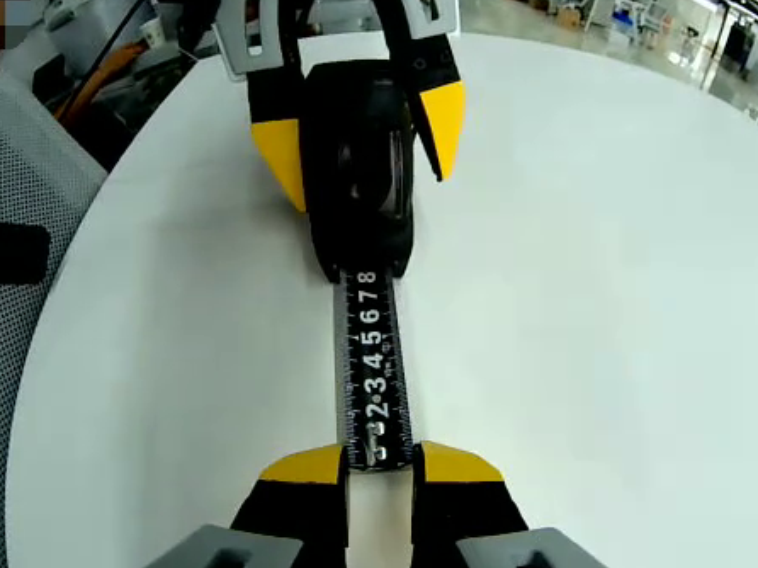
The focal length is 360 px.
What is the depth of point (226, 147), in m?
0.256
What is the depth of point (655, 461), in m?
0.111
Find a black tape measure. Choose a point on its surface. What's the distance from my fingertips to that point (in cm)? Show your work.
Where the fingertips would meet: pixel (393, 432), depth ≈ 12.5 cm
Black tape measure: pixel (374, 388), depth ≈ 12.9 cm
Ahead = object depth - fingertip depth = 12.9 - 12.5 = 0.4 cm
Right of the fingertips ≈ -0.7 cm
Down from the fingertips ≈ -1.7 cm
Straight-line distance = sqrt(ahead^2 + right^2 + down^2) = sqrt(0.4^2 + (-0.7)^2 + (-1.7)^2) = 1.9 cm
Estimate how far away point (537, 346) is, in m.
0.150
